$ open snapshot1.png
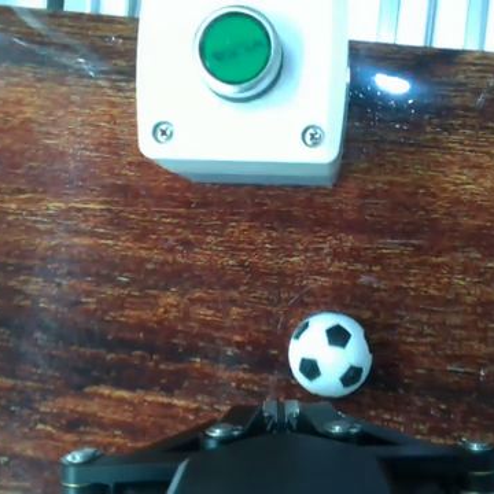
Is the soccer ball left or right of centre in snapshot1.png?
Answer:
right
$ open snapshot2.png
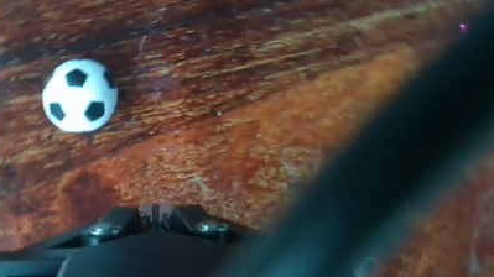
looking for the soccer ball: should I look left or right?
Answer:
left
